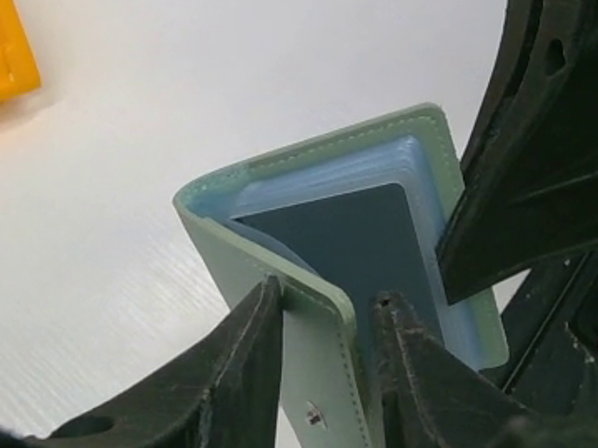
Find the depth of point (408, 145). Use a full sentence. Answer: The distance between the lens and point (408, 145) is 7.1 inches.
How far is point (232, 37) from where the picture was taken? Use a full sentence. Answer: The picture puts point (232, 37) at a depth of 19.4 inches.
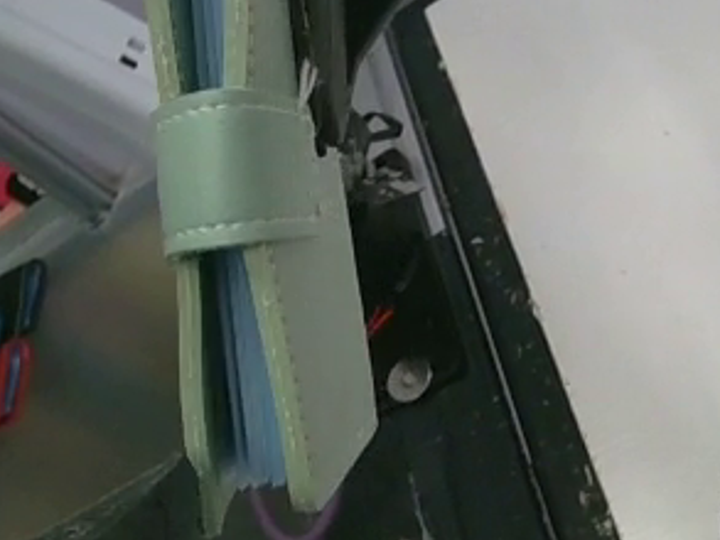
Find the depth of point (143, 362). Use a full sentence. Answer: The distance between the lens and point (143, 362) is 28.7 inches.
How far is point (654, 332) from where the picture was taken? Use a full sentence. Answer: The picture puts point (654, 332) at a depth of 18.9 inches.
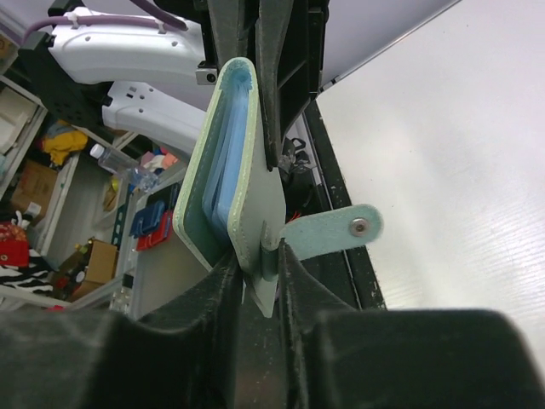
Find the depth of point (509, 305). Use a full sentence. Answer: The distance between the lens and point (509, 305) is 13.2 inches.
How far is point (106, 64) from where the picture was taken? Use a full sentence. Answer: The picture puts point (106, 64) at a depth of 13.2 inches.
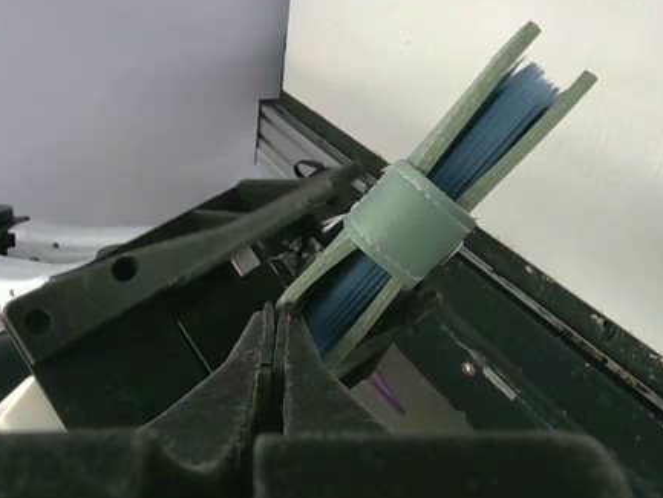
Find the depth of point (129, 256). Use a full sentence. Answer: The distance between the lens and point (129, 256) is 7.5 inches.
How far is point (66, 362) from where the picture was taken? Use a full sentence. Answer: The picture puts point (66, 362) at a depth of 7.3 inches.
